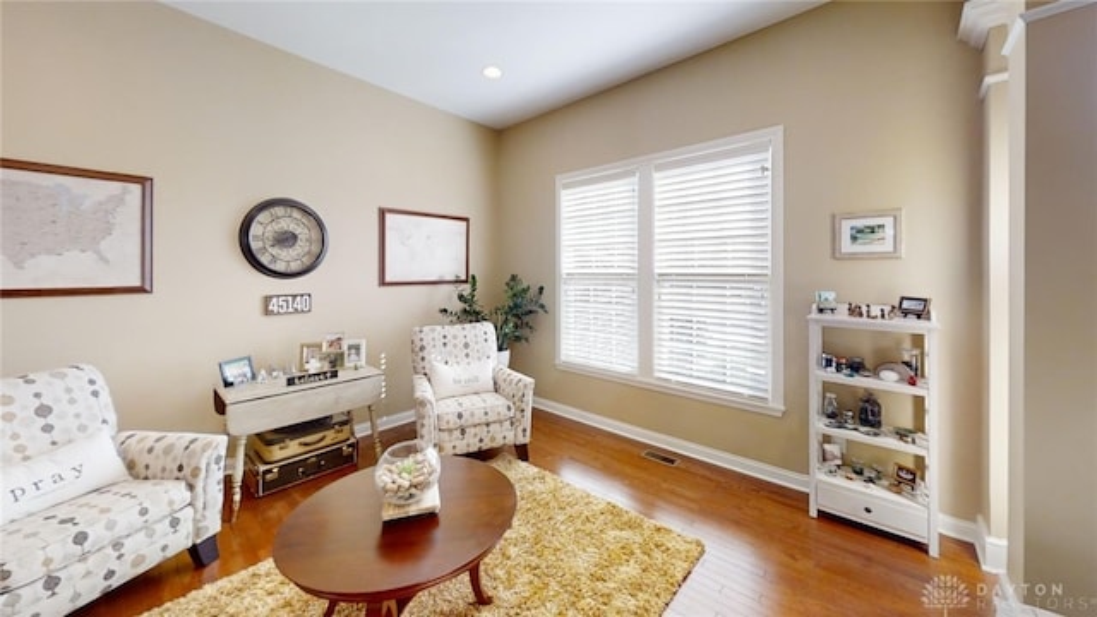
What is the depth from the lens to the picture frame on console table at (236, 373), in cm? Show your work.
Edges: (219, 376), (254, 368)
Physical size parallel to the image plane ≈ 22.9 cm
Size in the image = √((254 - 219)² + (376 - 368)²) = 36 px
Focal length ≈ 400 px
Distance from the camera = focal length × physical size / size in the image = 400 × 22.9 / 36 = 254.4 cm
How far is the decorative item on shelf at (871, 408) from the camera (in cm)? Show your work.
Edges: (869, 392), (869, 428)
Physical size parallel to the image plane ≈ 19.6 cm
Size in the image = 428 - 392 = 36 px
Distance from the camera = focal length × physical size / size in the image = 400 × 19.6 / 36 = 217.8 cm
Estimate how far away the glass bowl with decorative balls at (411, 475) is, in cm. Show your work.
Edges: (375, 471), (439, 471)
Physical size parallel to the image plane ≈ 24.5 cm
Size in the image = 439 - 375 = 64 px
Distance from the camera = focal length × physical size / size in the image = 400 × 24.5 / 64 = 153.1 cm
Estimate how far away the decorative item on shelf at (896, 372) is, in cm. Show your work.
Edges: (875, 371), (912, 374)
Physical size parallel to the image plane ≈ 19.4 cm
Size in the image = √((912 - 875)² + (374 - 371)²) = 37 px
Distance from the camera = focal length × physical size / size in the image = 400 × 19.4 / 37 = 209.7 cm
